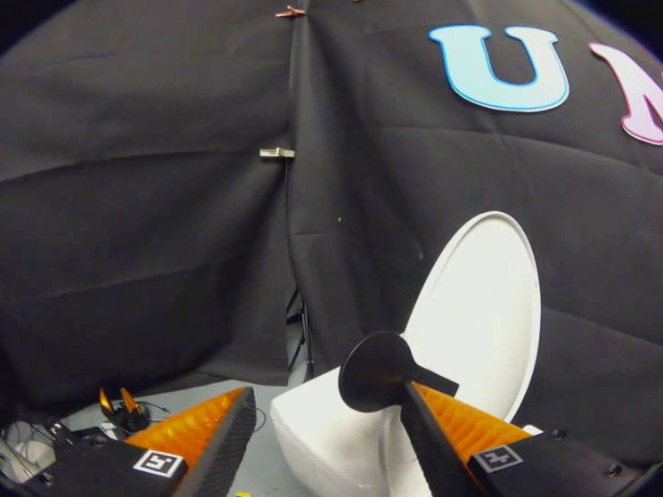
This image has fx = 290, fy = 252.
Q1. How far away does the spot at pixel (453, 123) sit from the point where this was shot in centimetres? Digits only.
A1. 57.9

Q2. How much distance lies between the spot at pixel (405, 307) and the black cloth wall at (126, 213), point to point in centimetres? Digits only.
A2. 83.3

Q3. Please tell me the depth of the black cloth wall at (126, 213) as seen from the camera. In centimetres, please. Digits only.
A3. 63.5

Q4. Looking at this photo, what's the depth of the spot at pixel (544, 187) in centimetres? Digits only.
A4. 46.8

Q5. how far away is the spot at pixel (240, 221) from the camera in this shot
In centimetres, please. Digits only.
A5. 84.0

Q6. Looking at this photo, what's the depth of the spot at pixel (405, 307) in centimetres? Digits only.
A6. 80.3

